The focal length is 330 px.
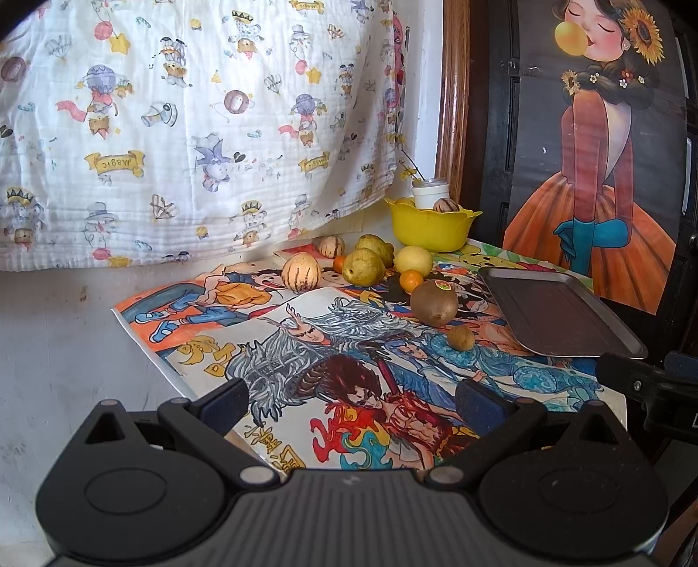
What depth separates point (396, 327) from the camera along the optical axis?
362mm

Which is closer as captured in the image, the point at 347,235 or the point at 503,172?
the point at 347,235

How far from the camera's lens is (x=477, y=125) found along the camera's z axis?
838 mm

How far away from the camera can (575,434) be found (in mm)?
66

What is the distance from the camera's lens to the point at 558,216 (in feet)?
2.690

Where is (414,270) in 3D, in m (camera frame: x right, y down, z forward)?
(0.099, -0.051, 0.500)

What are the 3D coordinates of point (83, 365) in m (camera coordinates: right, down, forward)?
(-0.276, 0.064, 0.243)

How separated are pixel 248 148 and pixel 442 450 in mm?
408

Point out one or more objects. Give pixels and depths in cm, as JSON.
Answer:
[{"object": "lemon", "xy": [413, 261], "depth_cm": 49.9}, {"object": "empty metal tray", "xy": [559, 312], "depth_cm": 41.6}, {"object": "patterned white cloth", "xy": [196, 122], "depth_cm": 31.4}, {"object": "large kiwi", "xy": [434, 303], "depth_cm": 35.0}, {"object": "girl", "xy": [602, 153], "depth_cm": 66.9}, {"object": "white jar", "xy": [431, 192], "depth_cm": 63.8}]

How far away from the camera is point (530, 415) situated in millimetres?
81

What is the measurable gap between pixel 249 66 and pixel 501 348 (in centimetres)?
47.4

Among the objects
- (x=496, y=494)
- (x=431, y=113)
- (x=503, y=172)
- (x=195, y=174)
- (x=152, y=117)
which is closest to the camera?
(x=496, y=494)

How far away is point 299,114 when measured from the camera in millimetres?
423

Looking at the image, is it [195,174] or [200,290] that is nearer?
[195,174]

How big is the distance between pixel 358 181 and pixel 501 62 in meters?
0.717

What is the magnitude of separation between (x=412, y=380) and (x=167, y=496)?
0.760 feet

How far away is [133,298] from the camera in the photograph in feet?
1.111

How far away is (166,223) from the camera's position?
33.0 cm
